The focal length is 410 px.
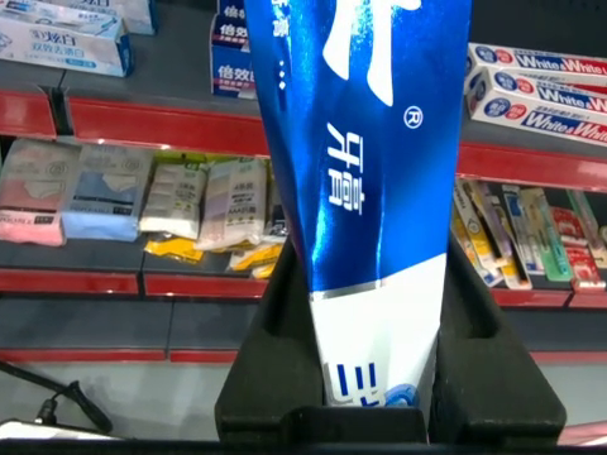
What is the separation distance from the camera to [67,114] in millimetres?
389

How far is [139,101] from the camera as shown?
382mm

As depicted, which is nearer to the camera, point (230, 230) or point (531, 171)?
point (531, 171)

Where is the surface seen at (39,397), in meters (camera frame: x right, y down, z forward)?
(-0.660, 0.427, 1.075)

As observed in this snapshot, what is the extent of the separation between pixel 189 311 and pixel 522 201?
88.4 cm

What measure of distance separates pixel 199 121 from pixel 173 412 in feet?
3.082

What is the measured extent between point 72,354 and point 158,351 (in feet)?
0.666

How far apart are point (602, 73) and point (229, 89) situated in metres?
0.439

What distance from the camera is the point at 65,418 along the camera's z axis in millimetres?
1037

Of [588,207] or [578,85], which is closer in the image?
[578,85]

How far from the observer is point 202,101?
0.394 m

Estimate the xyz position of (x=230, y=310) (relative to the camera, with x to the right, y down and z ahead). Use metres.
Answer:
(-0.198, 0.225, 1.127)

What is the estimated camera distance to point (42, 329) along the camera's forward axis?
3.453 ft

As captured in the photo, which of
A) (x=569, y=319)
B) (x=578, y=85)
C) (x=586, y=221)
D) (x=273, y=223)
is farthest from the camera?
(x=569, y=319)

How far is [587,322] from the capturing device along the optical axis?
4.091ft

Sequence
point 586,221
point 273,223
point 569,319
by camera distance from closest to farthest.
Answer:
1. point 273,223
2. point 586,221
3. point 569,319

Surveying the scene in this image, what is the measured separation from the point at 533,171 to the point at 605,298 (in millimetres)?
625

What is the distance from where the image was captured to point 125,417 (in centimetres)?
107.5

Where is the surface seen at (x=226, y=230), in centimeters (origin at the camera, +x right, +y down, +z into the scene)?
(-13.4, 0.7, 72.8)

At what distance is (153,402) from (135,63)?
37.46 inches

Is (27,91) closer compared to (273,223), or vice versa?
(27,91)

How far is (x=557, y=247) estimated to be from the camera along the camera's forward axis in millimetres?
896

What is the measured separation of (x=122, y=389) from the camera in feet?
3.597
